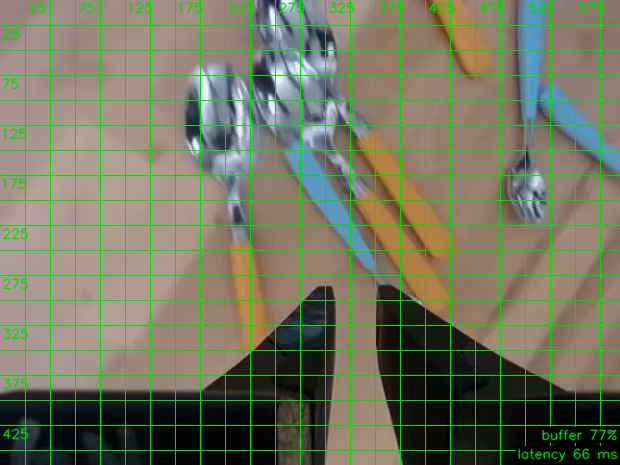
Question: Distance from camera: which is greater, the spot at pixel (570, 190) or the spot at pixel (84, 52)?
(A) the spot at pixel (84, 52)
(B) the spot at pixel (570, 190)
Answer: B

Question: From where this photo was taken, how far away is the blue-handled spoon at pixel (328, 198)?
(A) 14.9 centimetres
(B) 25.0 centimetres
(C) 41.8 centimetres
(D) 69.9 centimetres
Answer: B

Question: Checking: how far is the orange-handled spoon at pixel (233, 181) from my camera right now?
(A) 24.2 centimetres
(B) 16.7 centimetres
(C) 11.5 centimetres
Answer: A

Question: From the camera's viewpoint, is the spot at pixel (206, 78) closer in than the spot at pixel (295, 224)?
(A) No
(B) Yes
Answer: B

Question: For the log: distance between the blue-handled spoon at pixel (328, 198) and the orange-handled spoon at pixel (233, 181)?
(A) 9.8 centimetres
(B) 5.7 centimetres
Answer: B

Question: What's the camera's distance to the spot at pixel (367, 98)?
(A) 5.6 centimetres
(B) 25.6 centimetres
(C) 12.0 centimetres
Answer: B

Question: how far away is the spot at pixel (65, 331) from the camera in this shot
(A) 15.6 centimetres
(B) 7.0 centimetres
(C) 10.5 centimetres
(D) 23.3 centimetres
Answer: D

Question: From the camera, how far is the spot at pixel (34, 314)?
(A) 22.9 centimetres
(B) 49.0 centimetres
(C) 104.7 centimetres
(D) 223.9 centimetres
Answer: A

